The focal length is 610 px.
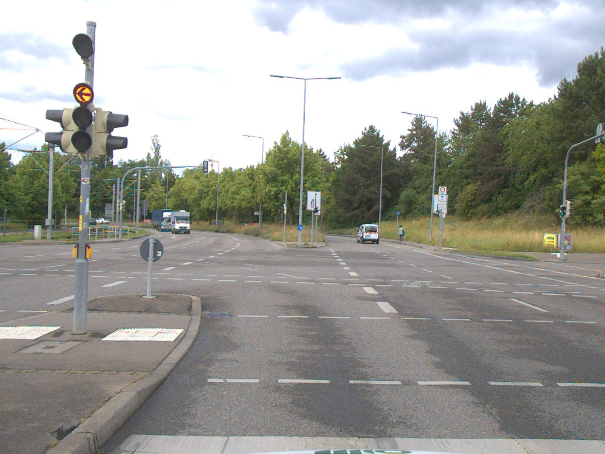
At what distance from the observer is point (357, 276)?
18.5 m

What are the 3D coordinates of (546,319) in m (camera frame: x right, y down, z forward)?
(4.08, 1.48, 10.03)

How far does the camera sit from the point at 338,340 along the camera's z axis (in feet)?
26.7

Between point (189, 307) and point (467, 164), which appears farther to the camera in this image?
point (467, 164)

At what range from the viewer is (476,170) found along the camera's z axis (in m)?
75.3

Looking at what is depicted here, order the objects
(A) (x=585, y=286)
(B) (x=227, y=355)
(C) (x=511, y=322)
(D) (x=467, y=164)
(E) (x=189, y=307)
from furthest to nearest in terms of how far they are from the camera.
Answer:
(D) (x=467, y=164)
(A) (x=585, y=286)
(E) (x=189, y=307)
(C) (x=511, y=322)
(B) (x=227, y=355)

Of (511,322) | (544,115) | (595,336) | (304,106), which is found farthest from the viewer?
(544,115)

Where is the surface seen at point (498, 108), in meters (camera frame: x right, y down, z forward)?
(22.94, -13.25, 70.44)

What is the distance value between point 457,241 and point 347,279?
31375 millimetres

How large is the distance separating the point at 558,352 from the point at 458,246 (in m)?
38.7

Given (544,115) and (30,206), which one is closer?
(544,115)

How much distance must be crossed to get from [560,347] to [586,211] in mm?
46149

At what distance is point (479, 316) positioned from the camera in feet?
34.1

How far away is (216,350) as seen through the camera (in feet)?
24.6

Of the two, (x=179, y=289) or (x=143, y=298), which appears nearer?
(x=143, y=298)

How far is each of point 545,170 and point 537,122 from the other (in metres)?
4.64

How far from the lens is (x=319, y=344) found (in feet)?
25.8

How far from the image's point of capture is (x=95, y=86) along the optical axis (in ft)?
26.5

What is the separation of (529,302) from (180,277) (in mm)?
9362

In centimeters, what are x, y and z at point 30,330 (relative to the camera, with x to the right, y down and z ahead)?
(-363, 131, 835)

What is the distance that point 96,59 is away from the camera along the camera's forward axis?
318 inches

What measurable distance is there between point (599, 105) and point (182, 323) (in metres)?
51.5

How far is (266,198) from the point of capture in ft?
216
